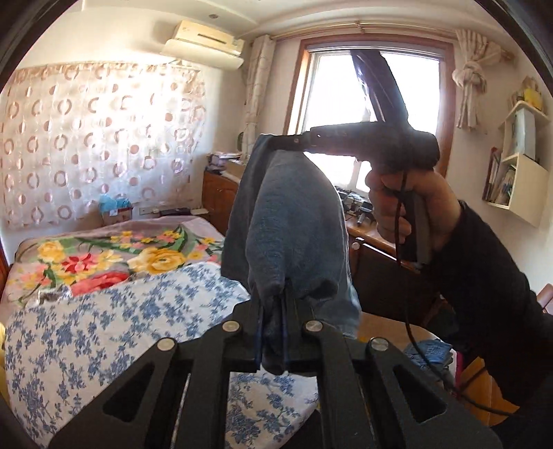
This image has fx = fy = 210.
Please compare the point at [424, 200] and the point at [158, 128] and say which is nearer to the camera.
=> The point at [424, 200]
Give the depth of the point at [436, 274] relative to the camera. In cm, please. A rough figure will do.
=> 17 centimetres
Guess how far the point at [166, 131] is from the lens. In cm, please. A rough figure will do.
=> 171 centimetres
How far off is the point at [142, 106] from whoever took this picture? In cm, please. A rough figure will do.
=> 143 centimetres
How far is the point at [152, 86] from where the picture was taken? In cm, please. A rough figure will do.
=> 140 centimetres
